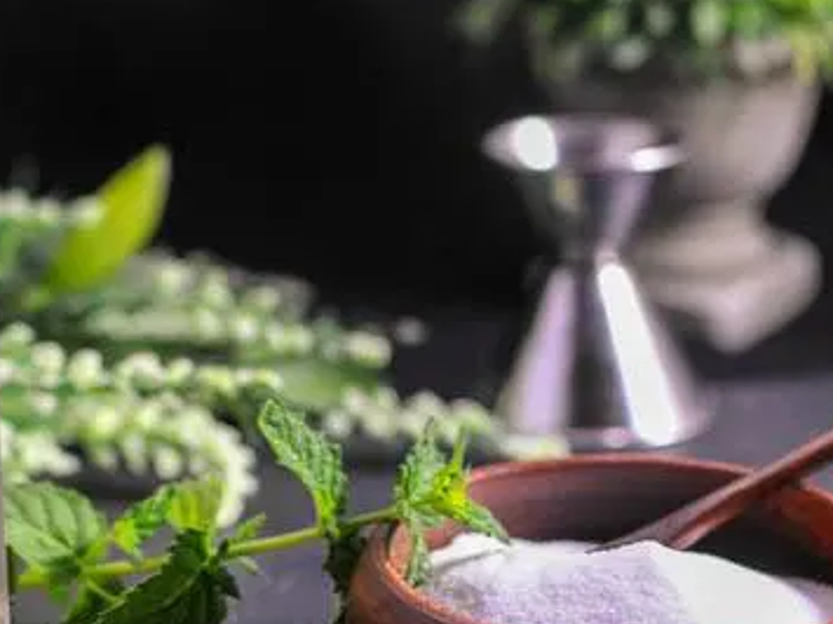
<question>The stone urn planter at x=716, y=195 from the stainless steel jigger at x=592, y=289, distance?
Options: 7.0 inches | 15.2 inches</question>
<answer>7.0 inches</answer>
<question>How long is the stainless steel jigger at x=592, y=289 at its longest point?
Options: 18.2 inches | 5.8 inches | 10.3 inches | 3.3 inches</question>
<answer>3.3 inches</answer>
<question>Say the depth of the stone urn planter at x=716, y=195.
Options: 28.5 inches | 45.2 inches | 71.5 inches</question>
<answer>45.2 inches</answer>
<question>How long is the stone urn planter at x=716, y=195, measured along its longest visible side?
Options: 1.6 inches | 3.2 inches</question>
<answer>3.2 inches</answer>
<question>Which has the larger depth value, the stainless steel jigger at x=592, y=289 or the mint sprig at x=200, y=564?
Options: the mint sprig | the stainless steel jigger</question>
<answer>the stainless steel jigger</answer>
